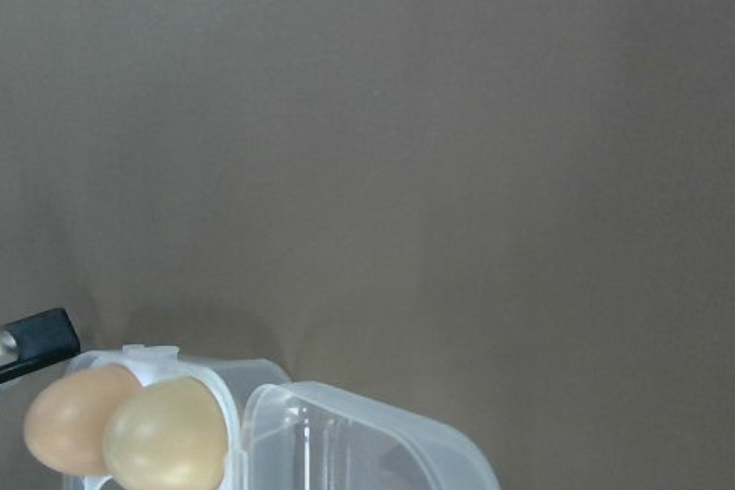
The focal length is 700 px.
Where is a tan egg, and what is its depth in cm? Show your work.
Pixel: (67, 417)
Endpoints: (56, 470), (96, 367)
Size in the image = sqrt((96 - 56)^2 + (470 - 367)^2) = 110 px
Actual size ≈ 4.1 cm
Depth = focal length * actual size / size in the image = 700 * 4.1 / 110 = 26.1 cm
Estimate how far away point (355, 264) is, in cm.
24.7
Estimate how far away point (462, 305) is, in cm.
22.4
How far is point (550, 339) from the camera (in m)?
0.208
